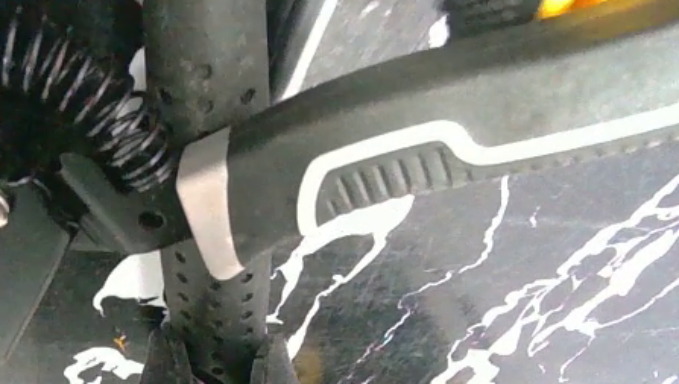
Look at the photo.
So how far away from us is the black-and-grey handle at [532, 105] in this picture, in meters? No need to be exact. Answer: 0.07 m
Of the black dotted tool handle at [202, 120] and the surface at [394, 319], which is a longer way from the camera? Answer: The surface at [394, 319]
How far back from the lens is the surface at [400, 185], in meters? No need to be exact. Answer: 0.08 m
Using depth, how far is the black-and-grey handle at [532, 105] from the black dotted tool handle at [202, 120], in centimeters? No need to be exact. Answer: 4 cm
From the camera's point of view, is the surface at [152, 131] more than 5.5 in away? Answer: No
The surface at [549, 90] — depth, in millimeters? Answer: 72 mm
